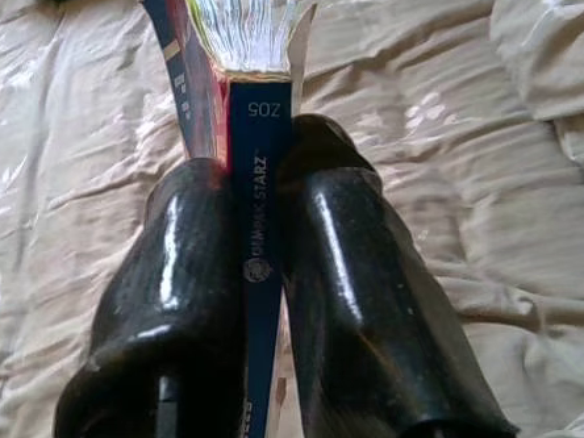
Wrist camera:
farther item, pixel <104, 258> vs pixel <265, 225> = pixel <104, 258>
nearer of pixel <46, 76> and pixel <503, 437> = pixel <503, 437>
lens-to-pixel <0, 80> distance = 0.798 meters
nearest to cam (pixel <499, 246>|pixel <12, 263>) = pixel <499, 246>
